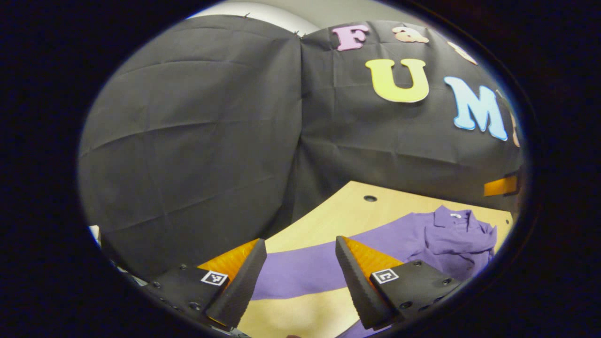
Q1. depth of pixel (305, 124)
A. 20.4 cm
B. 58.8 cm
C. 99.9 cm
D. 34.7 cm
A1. C. 99.9 cm

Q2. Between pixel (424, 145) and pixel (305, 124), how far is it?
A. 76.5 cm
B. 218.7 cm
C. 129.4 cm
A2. A. 76.5 cm

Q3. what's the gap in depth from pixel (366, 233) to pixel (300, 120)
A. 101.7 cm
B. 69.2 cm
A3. B. 69.2 cm

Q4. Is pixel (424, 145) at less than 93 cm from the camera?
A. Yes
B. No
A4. A. Yes

